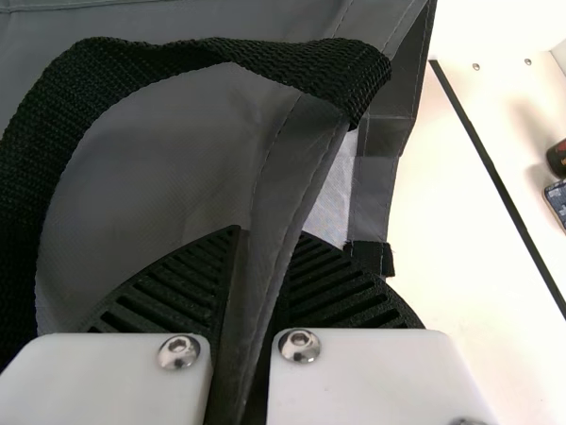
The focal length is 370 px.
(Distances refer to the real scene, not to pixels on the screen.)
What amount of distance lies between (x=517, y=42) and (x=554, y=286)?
1.355 ft

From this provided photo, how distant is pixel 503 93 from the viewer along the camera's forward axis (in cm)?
59.8

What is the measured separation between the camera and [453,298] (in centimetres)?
43.8

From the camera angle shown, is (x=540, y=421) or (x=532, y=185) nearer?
(x=540, y=421)

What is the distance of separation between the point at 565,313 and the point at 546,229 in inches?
4.55

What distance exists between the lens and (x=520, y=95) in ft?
2.004

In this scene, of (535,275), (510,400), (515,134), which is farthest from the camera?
(515,134)

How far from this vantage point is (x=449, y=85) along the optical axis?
22.23 inches

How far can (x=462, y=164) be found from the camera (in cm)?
51.6

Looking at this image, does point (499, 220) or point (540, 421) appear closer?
point (540, 421)

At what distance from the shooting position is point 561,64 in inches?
26.61

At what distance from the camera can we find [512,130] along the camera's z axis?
1.883ft

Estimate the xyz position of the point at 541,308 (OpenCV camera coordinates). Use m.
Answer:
(0.335, 0.124, 0.473)

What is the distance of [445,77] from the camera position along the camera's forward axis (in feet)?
1.862

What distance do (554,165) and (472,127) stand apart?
148mm

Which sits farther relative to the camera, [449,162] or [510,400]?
[449,162]

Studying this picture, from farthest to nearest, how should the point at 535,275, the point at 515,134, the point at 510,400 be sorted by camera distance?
the point at 515,134, the point at 535,275, the point at 510,400

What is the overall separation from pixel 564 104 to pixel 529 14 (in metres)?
0.194

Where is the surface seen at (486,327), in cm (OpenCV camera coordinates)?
(24.4, 13.7, 43.8)

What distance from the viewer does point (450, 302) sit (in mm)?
435

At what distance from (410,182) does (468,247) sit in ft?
0.364

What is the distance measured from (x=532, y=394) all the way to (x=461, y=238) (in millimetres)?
193

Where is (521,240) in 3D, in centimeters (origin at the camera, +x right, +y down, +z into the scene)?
(32.9, 3.8, 50.2)
